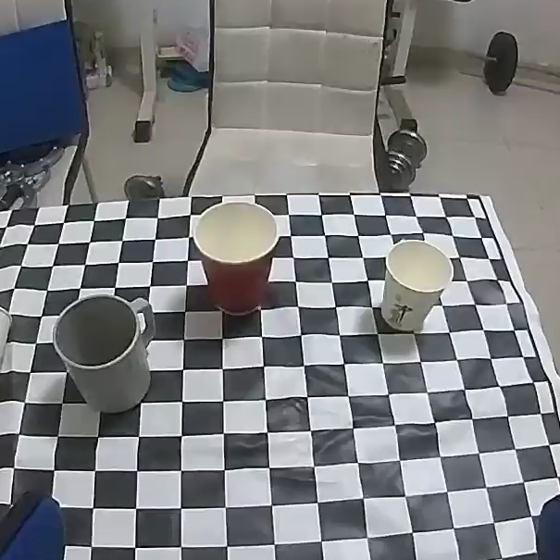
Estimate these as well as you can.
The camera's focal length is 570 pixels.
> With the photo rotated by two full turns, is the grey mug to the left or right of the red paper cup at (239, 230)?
Left.
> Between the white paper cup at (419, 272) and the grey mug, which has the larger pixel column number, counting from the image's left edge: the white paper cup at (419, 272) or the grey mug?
The white paper cup.
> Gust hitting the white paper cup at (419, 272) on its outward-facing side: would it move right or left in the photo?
Left.
